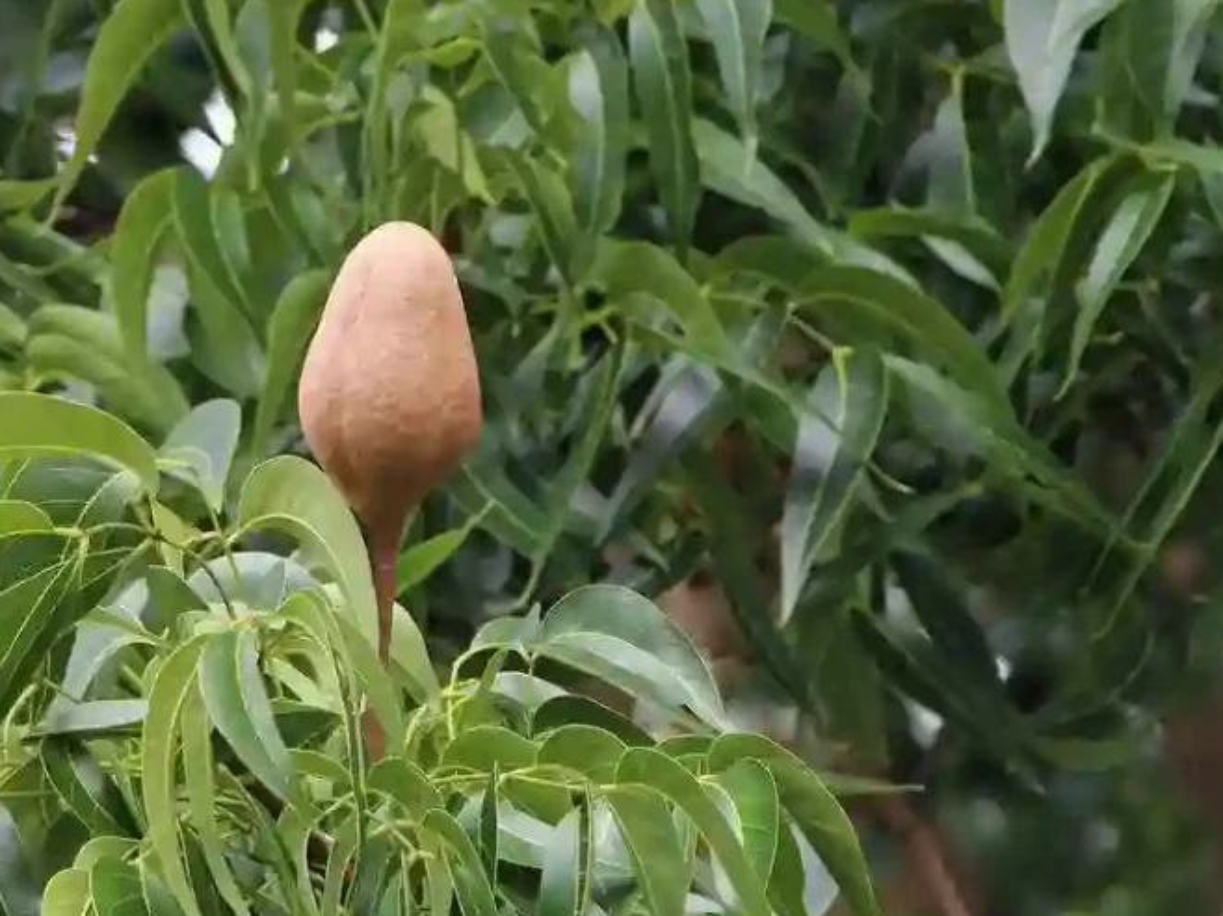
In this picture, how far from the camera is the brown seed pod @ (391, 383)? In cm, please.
171.0 cm

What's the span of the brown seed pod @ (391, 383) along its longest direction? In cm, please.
16.4 cm

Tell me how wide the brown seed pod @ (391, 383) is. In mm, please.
72 mm

